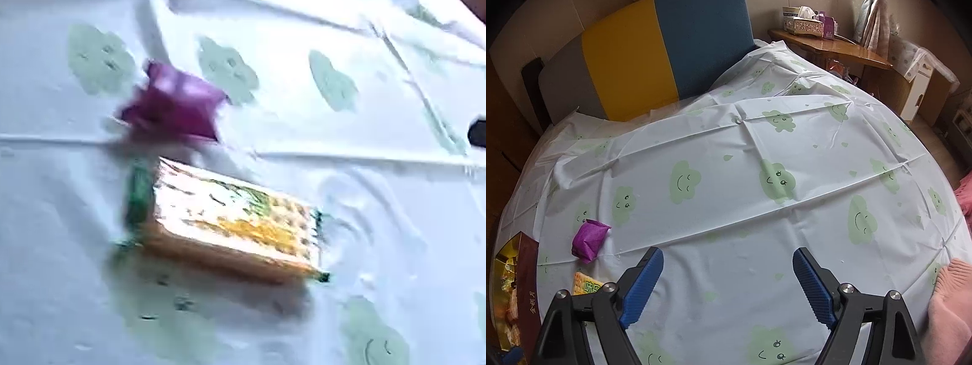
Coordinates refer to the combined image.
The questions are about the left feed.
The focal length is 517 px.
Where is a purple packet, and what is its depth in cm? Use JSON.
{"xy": [172, 99], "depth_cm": 27.1}
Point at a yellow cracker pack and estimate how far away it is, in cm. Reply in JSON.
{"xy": [231, 227], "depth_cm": 25.2}
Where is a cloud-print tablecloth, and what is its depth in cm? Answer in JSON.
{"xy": [286, 33], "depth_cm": 40.4}
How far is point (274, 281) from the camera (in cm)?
26.5
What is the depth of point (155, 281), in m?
0.240
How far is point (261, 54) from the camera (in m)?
0.375
